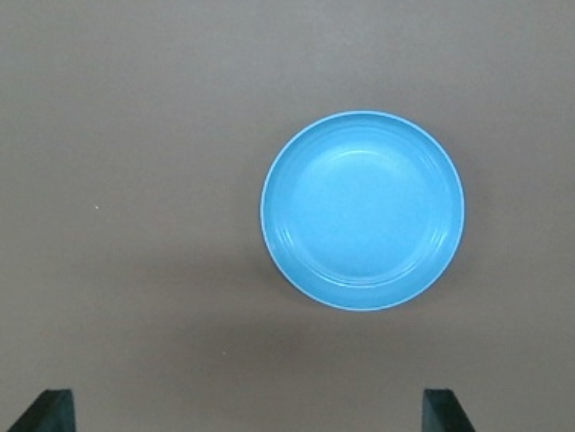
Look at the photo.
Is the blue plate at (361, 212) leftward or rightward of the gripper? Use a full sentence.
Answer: With respect to the fingers, the blue plate at (361, 212) is located on the right.
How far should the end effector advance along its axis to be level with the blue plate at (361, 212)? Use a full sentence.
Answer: The forward distance from the fingertips along the tool axis to the blue plate at (361, 212) is 42.8 centimeters.
